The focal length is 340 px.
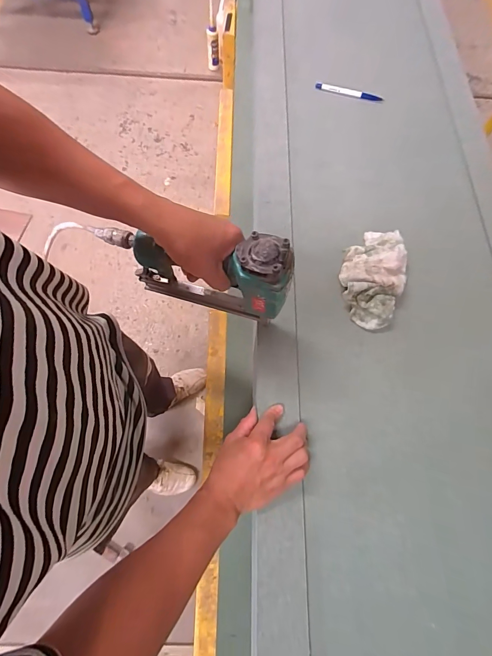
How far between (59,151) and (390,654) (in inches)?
24.62

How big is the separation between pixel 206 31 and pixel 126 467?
7.128 feet

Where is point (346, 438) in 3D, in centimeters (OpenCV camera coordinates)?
(14.1, 15.6, 47.6)

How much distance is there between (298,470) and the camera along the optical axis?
1.382 feet

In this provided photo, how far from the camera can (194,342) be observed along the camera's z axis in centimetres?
132.6

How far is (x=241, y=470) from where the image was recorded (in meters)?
0.399

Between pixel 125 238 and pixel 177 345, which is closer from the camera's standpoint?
pixel 125 238

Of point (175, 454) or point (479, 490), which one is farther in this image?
point (175, 454)

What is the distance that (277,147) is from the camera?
2.188ft

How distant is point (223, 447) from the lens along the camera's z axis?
436 millimetres

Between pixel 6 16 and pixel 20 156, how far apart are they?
2.609 m

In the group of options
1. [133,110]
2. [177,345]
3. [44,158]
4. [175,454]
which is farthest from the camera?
[133,110]

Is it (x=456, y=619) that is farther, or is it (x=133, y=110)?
(x=133, y=110)

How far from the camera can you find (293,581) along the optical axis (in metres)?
0.410

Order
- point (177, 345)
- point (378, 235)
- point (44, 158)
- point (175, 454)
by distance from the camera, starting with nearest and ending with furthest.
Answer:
1. point (44, 158)
2. point (378, 235)
3. point (175, 454)
4. point (177, 345)

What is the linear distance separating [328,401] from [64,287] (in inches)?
14.61

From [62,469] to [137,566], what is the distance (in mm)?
133

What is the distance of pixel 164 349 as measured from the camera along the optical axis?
4.320ft

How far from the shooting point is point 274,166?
2.129 ft

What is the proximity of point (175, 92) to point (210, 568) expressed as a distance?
2096 mm

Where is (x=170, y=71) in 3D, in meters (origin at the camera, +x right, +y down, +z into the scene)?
(-0.429, -1.452, 1.924)

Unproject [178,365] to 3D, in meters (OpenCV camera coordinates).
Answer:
(-0.258, 0.142, 1.296)

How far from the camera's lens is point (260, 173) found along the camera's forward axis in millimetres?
645
